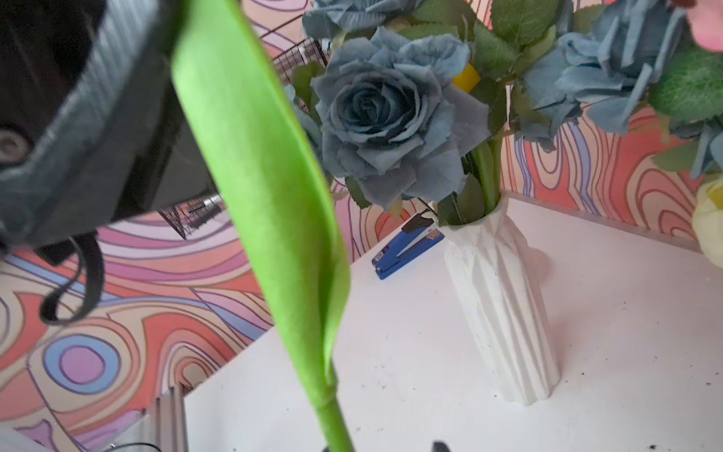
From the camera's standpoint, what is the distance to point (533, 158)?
69.4 cm

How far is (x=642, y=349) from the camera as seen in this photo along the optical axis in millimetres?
407

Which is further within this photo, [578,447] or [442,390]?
[442,390]

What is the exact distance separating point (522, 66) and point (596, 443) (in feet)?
1.139

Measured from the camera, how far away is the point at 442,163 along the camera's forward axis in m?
0.217

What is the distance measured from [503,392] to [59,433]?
0.760 meters

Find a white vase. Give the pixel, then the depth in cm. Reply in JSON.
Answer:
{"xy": [502, 307], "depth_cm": 35.4}

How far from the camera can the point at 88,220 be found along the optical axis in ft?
0.368

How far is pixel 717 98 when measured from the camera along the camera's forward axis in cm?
14.3

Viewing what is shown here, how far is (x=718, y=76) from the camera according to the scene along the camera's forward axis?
14.3cm

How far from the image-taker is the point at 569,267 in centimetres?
54.5

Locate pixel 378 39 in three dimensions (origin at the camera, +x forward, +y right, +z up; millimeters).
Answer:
(210, 10, 92)

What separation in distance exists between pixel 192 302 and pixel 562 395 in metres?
0.641

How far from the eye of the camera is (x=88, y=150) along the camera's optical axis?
0.293ft

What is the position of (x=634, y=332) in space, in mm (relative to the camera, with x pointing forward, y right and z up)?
(426, 325, -119)

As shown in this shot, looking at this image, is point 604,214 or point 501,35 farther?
point 604,214

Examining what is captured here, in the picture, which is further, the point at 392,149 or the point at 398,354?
the point at 398,354

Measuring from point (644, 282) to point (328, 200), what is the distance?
0.549 meters
